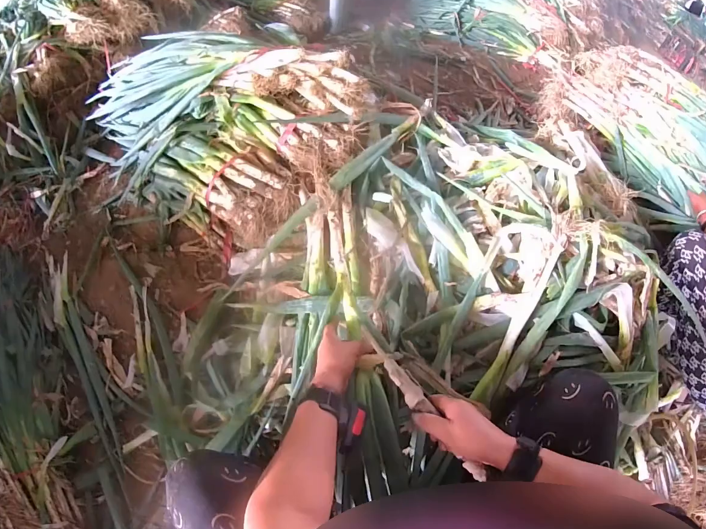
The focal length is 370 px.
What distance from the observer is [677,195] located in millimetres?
770

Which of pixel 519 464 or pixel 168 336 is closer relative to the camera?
pixel 519 464

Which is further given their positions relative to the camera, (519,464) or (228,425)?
(228,425)

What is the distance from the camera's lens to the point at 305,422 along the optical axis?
0.406 meters

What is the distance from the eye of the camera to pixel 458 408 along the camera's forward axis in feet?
1.316

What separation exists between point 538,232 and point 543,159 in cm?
24.1

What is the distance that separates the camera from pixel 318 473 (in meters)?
0.349

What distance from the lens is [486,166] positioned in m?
0.768

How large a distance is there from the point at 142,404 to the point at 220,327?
27.4cm

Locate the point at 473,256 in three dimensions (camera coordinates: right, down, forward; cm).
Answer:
(21.1, -1.7, 63.0)

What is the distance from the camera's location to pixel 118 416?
732 millimetres

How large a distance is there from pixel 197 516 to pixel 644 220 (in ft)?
3.992

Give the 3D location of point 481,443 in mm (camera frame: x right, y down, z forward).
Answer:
(144, 198, 365)

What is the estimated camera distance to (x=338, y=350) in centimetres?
52.0

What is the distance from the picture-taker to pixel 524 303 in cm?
55.7

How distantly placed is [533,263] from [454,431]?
0.336 m

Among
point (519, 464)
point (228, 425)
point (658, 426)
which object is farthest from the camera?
point (658, 426)

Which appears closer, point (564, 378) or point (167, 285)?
point (564, 378)

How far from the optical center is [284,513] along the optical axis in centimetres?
29.5

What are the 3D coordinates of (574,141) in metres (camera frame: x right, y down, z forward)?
(0.518, -0.317, 0.745)

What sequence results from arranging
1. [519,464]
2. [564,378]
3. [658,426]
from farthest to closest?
[658,426] > [564,378] > [519,464]

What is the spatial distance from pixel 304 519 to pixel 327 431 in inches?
4.77

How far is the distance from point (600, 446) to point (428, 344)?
1.193 feet
